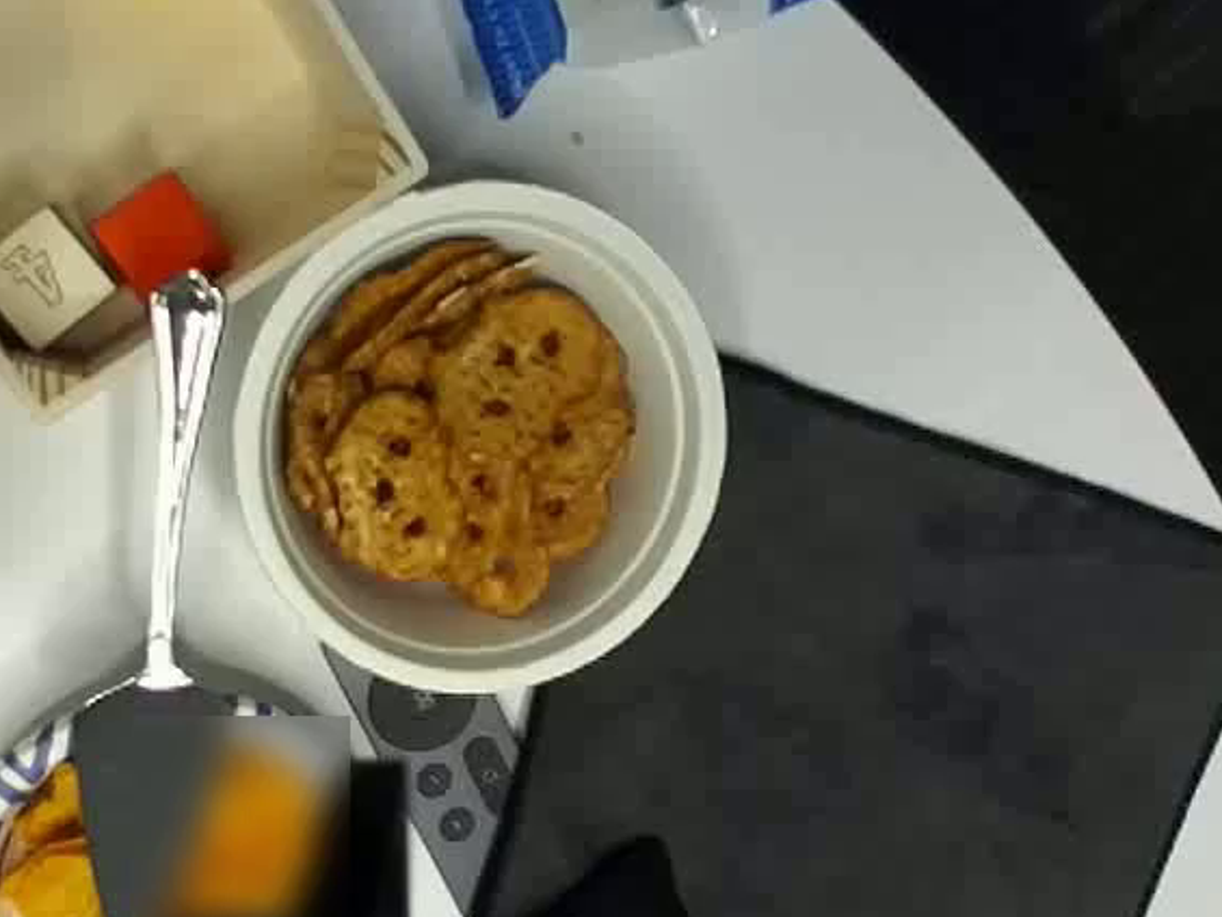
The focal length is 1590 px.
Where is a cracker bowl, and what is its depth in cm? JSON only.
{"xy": [414, 636], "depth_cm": 50.2}
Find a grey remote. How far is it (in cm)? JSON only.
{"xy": [442, 734], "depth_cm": 55.5}
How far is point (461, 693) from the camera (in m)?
0.500
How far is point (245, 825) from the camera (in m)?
0.526
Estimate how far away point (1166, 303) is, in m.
1.402
